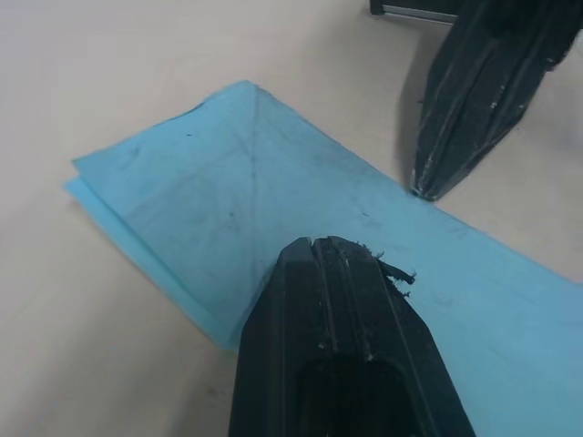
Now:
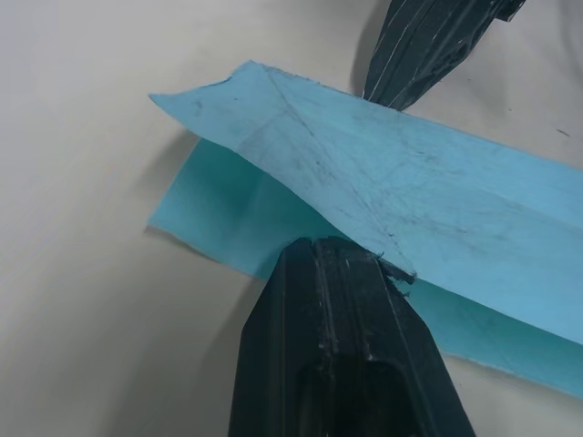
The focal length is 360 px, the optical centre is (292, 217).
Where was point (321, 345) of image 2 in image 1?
on the gripper
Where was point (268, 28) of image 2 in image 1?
[291, 65]
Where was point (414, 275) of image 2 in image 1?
on the gripper
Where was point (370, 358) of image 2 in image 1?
on the gripper
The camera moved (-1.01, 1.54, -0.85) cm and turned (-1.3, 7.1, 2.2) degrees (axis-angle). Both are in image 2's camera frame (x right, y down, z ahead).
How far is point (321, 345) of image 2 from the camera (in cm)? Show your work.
Same point in image 1: it moves with the camera, so can't triangulate
Depth by eye ≈ 5.7 cm
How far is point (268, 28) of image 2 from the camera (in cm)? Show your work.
Same point in image 1: (291, 65)
Lens distortion: small
Without the rotation = (291, 65) rotated by (1.3, -7.1, -2.2) degrees = (240, 55)
Shift in x = 240 − 268 = -28 px
Pixels from centre = 240 − 292 = -52 px
Depth = (focal length × move right − pixels from centre × move ahead) / shift = (360 × (-1.01) − (-52) × (-0.85)) / (-28) = (-363.6 − 44.2) / (-28) = -407.8 / (-28) = 14.6 cm
